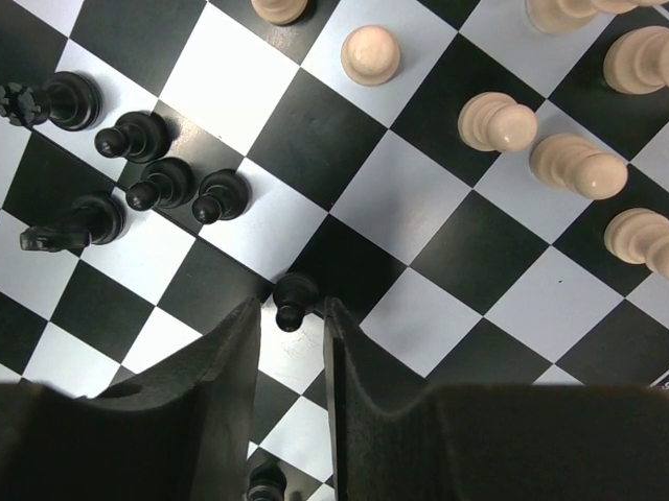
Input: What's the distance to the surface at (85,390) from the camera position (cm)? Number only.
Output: 17.4
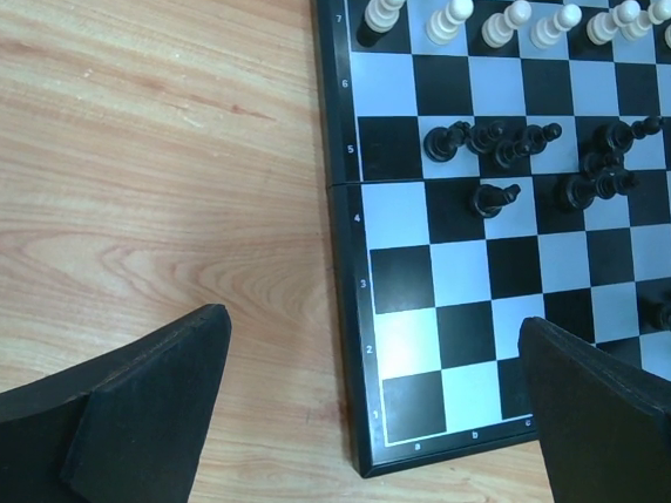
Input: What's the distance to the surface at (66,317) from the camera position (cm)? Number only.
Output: 22.9
